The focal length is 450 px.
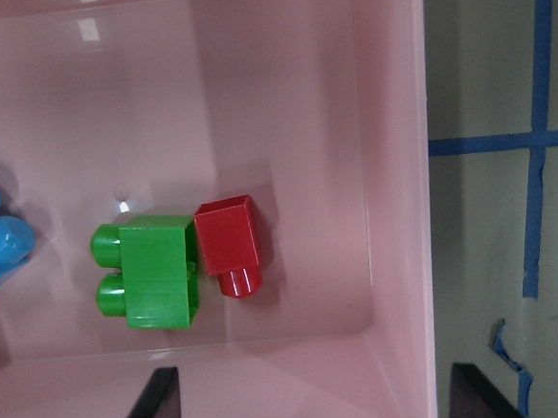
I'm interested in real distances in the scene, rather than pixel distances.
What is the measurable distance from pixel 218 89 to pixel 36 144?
0.118m

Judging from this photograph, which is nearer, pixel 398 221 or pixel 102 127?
pixel 398 221

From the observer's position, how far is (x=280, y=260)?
0.946 feet

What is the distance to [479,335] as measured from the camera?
0.979 feet

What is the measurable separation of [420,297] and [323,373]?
95 mm

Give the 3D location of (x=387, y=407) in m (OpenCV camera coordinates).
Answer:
(0.055, 0.100, 0.223)

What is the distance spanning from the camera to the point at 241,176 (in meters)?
0.278

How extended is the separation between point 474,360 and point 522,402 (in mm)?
49

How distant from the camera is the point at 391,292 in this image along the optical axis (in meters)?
0.240

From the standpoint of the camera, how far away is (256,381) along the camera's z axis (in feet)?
0.849

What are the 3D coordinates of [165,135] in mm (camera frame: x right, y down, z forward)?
(-70, -45, 274)

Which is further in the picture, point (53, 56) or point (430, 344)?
point (53, 56)

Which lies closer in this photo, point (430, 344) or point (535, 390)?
point (430, 344)

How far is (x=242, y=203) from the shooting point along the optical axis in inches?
9.92

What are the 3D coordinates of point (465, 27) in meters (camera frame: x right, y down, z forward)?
(0.109, -0.107, 0.262)

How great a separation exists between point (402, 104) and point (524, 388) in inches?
9.36

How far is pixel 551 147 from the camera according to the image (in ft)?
0.900

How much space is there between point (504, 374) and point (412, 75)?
0.236 meters

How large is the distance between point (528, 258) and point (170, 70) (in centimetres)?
25.5

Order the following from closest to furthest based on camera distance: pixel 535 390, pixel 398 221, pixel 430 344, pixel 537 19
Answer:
pixel 430 344
pixel 398 221
pixel 537 19
pixel 535 390

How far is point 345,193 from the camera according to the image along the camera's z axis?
0.916ft

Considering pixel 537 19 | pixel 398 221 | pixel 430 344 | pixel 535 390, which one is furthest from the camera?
pixel 535 390

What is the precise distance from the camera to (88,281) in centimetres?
29.3
